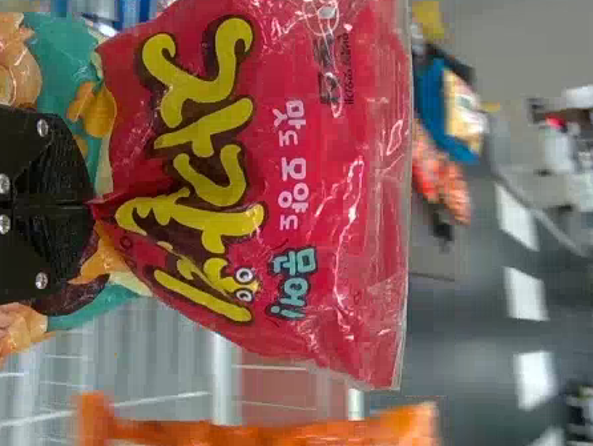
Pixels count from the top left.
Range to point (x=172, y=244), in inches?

Its depth is about 6.6 in.

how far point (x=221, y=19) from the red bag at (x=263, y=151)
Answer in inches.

Estimated: 1.7 in.

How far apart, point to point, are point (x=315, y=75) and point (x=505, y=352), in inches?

I'd say 212.9 in.

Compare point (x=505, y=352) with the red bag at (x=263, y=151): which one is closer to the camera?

Closer: the red bag at (x=263, y=151)

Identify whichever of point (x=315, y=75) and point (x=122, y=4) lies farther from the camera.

Point (x=122, y=4), it's more distant.

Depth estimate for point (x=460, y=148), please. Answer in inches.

60.9 in or so.

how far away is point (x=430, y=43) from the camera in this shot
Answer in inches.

I'd say 64.6 in.

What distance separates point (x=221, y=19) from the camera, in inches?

It's about 6.4 in away.

